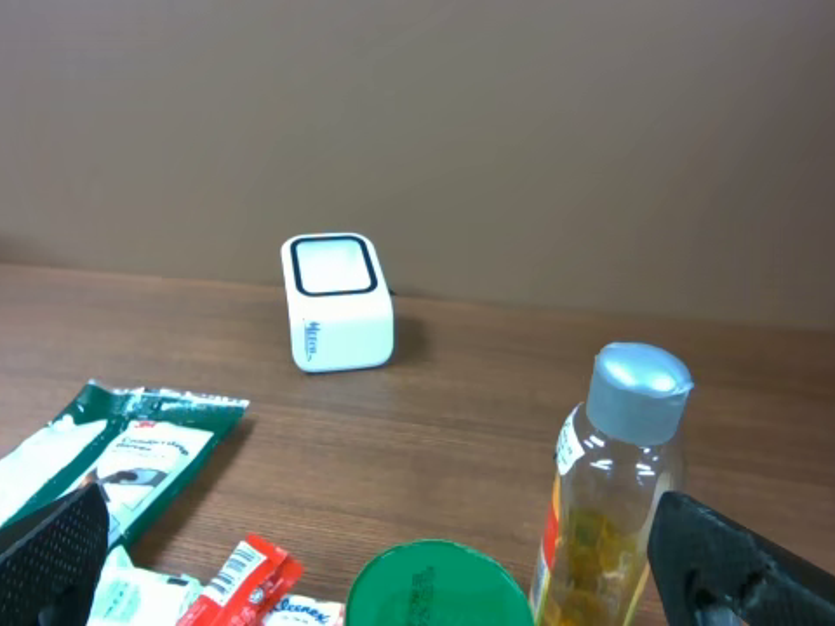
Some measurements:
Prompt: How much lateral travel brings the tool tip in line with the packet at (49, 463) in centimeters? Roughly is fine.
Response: left 21

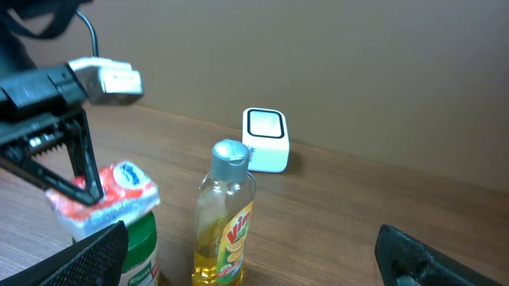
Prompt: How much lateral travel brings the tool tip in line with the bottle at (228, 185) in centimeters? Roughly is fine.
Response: left 2

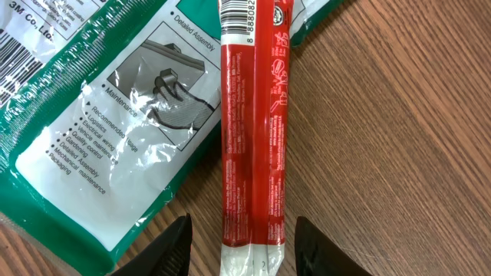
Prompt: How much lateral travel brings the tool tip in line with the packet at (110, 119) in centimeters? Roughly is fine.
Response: left 6

